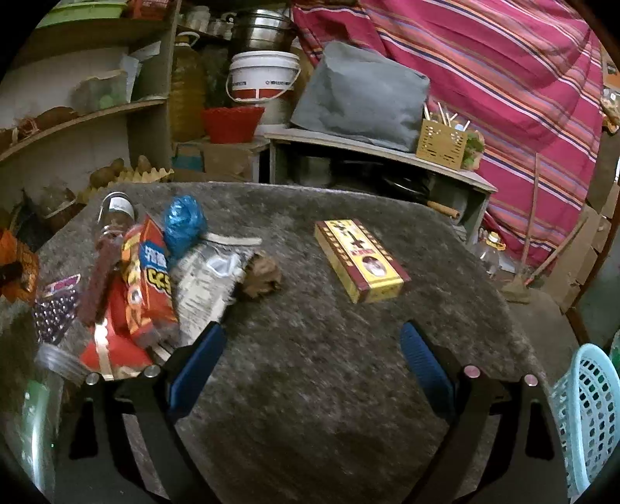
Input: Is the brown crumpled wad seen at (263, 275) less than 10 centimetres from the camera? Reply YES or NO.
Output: NO
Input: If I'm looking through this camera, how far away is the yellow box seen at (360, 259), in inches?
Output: Its depth is about 9.2 inches.
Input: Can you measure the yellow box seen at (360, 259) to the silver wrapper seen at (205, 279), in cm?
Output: Around 14.5 centimetres.
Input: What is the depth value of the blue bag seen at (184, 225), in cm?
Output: It's roughly 20.1 centimetres from the lens.
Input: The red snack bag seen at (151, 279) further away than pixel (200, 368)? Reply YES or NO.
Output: YES
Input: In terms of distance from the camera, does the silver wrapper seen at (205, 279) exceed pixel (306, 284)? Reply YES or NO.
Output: NO
